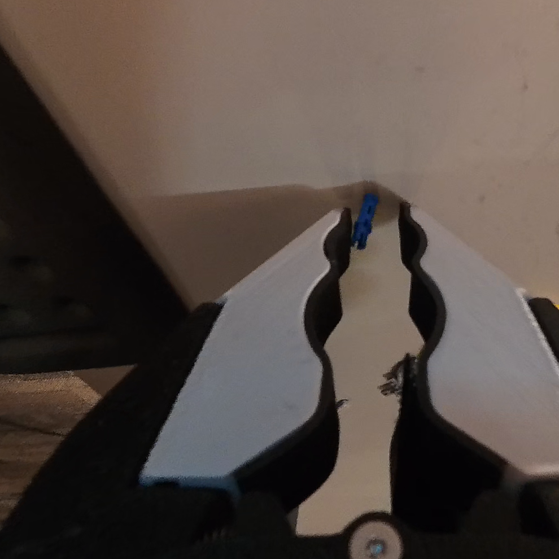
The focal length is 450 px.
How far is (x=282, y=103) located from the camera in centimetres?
13.2

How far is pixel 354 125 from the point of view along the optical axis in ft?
0.434

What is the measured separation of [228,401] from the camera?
0.256 feet

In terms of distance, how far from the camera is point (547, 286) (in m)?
0.169

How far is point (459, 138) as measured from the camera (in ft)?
0.422

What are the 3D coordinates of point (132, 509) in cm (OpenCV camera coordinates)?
(-1.8, 3.0, 6.7)

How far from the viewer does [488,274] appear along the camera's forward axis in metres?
0.094

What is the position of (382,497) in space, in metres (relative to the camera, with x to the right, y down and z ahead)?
(0.091, 0.184, 0.384)

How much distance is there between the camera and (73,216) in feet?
0.535

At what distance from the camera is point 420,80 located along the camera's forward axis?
0.118 metres

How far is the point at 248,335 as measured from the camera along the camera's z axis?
0.297 ft

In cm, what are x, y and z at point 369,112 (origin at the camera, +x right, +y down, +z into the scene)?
(2.7, -4.9, 12.8)
